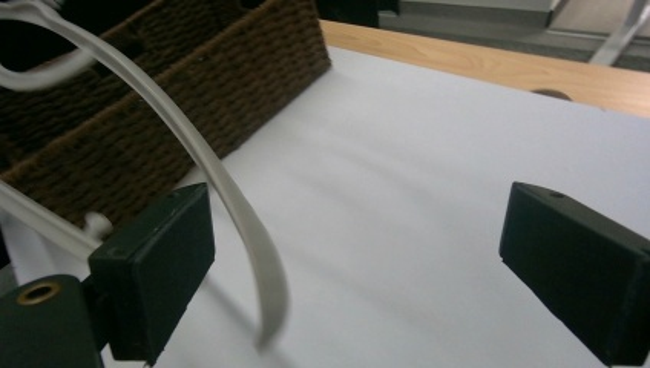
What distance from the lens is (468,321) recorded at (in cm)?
22.9

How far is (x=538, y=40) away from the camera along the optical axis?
1437 millimetres

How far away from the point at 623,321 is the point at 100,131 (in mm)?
362

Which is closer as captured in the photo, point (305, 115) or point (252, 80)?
point (252, 80)

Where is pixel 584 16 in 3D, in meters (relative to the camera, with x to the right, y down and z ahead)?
(1.134, -0.730, 1.441)

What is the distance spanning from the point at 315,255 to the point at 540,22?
5.536 ft

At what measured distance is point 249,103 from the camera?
399 mm

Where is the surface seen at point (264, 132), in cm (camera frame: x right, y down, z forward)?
(-7.5, -6.4, 41.8)

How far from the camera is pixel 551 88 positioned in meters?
0.372

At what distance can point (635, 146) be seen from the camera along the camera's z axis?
282 millimetres

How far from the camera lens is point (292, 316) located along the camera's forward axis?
0.261 m

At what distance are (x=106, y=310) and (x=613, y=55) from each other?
1.742 m

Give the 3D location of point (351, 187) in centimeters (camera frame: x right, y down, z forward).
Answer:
(2.7, 0.4, 32.8)

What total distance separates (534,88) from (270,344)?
15.15 inches

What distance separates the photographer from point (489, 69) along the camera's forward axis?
0.419m

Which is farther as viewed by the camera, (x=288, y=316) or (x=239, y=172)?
(x=239, y=172)

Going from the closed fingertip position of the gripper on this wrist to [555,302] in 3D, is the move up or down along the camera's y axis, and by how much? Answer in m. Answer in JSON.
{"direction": "down", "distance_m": 0.021}

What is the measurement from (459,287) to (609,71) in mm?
315

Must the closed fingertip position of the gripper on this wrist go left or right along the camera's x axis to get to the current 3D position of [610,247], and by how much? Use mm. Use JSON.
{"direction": "right", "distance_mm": 46}

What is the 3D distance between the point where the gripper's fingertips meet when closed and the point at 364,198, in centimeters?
20.6

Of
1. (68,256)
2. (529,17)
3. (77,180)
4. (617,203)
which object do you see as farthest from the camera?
(529,17)

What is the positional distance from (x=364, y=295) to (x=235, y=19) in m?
0.487

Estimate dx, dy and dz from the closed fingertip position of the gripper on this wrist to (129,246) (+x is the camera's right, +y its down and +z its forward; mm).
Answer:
(-46, 6, -48)

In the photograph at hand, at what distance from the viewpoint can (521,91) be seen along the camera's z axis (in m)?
0.354

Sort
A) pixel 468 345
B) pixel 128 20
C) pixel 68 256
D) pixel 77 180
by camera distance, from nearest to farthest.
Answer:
1. pixel 468 345
2. pixel 77 180
3. pixel 68 256
4. pixel 128 20

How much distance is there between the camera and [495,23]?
1528 mm

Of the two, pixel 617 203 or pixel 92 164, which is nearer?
pixel 617 203
